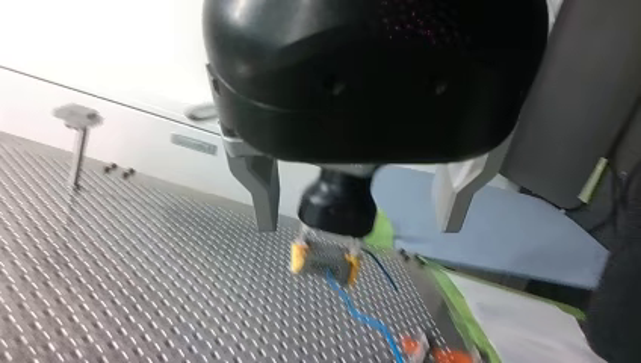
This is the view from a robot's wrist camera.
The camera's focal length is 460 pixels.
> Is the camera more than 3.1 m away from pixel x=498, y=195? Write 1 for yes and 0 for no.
0
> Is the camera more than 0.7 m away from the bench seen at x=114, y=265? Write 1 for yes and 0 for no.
0
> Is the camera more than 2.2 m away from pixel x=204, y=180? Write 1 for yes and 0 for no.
0
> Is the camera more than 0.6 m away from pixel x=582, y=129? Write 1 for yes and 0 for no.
1
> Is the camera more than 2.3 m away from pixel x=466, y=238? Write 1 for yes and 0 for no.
0
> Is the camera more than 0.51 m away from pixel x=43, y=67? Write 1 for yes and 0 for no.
1
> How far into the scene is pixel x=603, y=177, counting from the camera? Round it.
1.2 m
